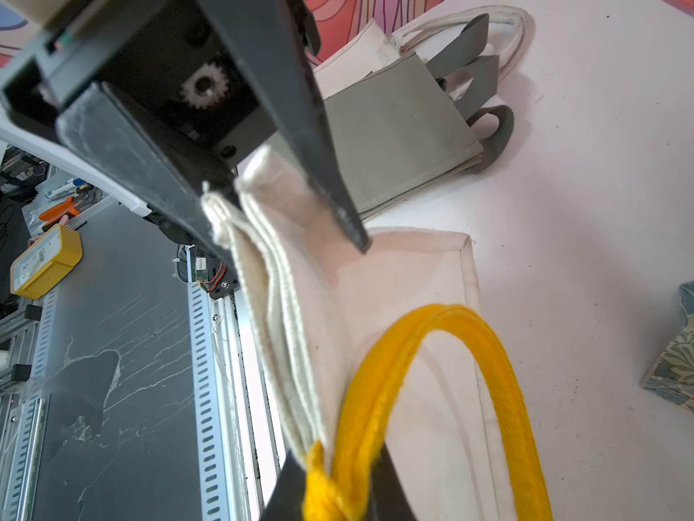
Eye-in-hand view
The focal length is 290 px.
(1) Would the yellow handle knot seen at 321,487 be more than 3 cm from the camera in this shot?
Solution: Yep
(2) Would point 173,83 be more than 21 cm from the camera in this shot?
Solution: Nope
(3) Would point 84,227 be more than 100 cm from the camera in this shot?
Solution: Nope
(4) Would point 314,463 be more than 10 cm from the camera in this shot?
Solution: Nope
